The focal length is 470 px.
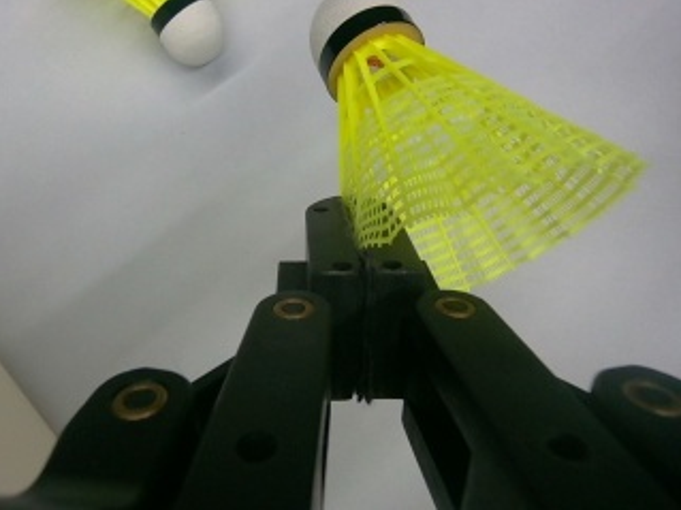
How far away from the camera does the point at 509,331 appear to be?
7.6cm

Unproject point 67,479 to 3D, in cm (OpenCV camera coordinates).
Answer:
(-2.9, 2.4, 4.8)

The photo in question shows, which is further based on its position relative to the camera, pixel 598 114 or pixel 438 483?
pixel 598 114

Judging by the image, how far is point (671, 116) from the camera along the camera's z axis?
0.767 ft

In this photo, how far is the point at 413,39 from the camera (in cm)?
9.8

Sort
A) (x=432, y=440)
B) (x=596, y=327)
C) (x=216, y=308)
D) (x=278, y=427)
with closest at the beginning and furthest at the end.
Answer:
(x=278, y=427)
(x=432, y=440)
(x=216, y=308)
(x=596, y=327)

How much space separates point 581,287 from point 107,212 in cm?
20.9

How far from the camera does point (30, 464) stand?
165 millimetres

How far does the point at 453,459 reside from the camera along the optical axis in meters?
0.070

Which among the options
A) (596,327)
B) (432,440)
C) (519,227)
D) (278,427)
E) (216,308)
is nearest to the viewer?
(278,427)

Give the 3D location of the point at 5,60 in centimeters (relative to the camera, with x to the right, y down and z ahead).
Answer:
(-14.2, -8.3, 18.7)

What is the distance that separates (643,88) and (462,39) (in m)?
0.094

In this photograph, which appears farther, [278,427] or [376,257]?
[376,257]

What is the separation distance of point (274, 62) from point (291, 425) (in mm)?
186

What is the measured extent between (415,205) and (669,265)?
19.0 cm

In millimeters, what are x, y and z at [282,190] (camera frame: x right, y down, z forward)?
(-25, -28, 199)

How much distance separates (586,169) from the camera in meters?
0.088

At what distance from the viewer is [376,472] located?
190mm

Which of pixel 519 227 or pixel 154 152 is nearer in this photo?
pixel 519 227

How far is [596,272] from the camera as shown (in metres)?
0.217

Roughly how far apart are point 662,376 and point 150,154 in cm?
18.7

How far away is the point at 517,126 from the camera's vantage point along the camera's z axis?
8.9 centimetres

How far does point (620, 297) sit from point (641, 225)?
37mm
